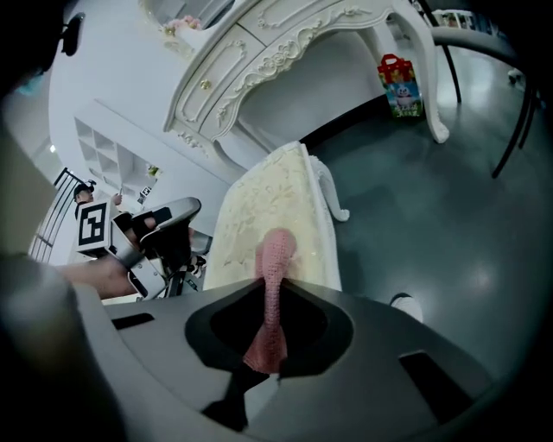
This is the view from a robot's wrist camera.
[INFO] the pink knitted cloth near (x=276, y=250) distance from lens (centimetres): 10.2
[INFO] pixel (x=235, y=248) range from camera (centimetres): 19.6
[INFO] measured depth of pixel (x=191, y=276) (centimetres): 144.1
